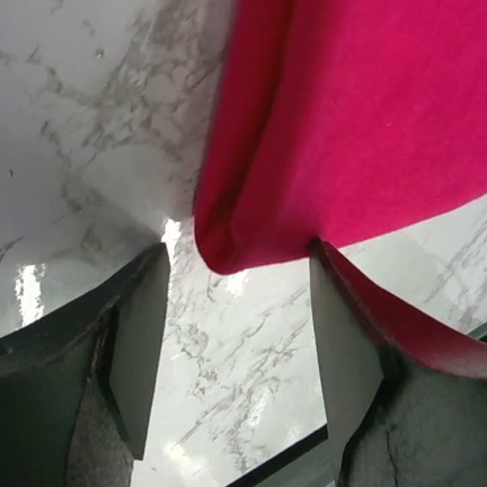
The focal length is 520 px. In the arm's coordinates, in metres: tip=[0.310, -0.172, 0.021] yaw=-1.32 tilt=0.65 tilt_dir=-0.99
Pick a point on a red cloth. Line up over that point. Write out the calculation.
Red cloth: at (439, 30)
Going straight down, the gripper lands at: (231, 252)
Gap right in the image: about 0.066 m
Gap up in the image: about 0.053 m
Image right, in the arm's axes = (cos(yaw), sin(yaw)) = (cos(-1.32), sin(-1.32)) = (0.248, -0.969)
Image up, in the arm's axes = (-sin(yaw), cos(yaw)) = (0.969, 0.248)
Move = gap right * image right + gap up * image up = 0.066 * (0.248, -0.969) + 0.053 * (0.969, 0.248) = (0.068, -0.051) m
Goal = tip + move = (0.310, -0.172) + (0.068, -0.051) = (0.378, -0.223) m
Length of the move = sqrt(0.068^2 + (-0.051)^2) = 0.085 m
Already lined up (within 0.02 m)? 0.085 >= 0.02, so no
